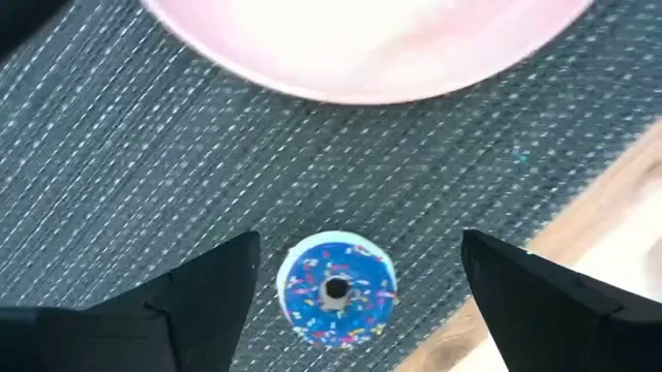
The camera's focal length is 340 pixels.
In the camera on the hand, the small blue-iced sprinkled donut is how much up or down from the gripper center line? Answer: down by 2.8 cm
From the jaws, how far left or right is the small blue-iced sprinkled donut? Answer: left by 0.9 cm
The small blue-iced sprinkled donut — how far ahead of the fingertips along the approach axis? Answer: 1.9 cm
